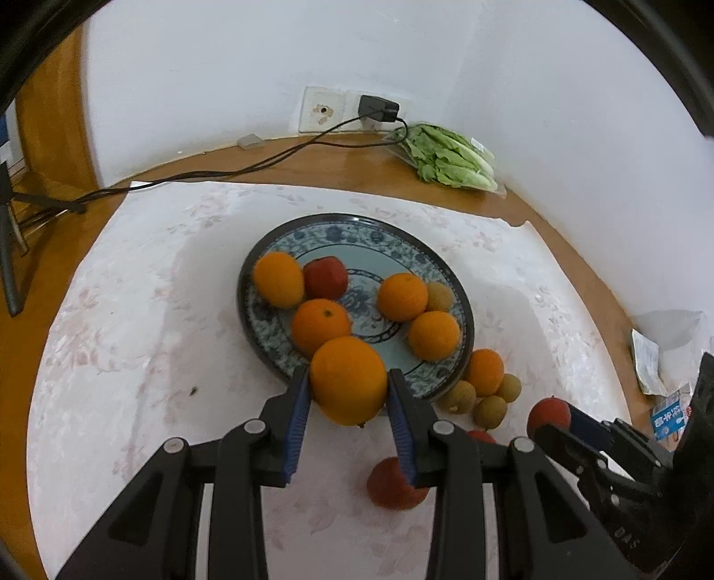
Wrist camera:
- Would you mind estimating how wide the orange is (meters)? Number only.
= 0.031
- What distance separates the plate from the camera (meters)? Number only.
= 0.243
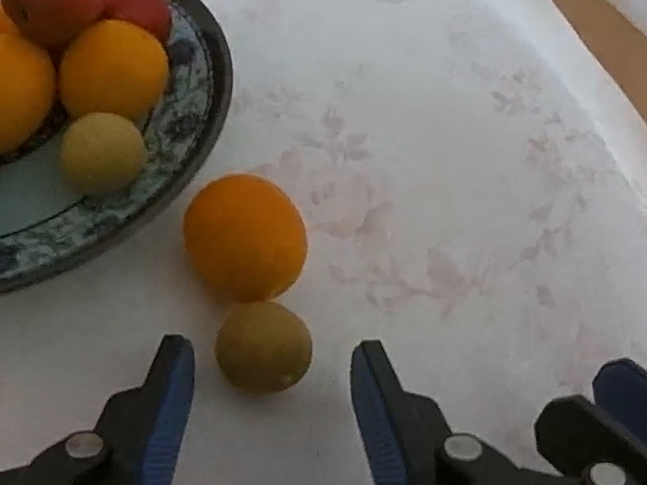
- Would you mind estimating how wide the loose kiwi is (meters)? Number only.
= 0.024
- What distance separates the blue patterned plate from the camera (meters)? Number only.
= 0.130
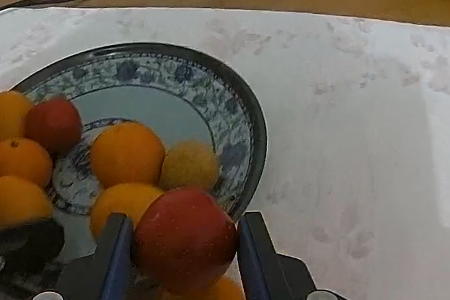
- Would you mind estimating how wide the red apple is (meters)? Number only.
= 0.030
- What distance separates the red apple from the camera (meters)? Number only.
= 0.111
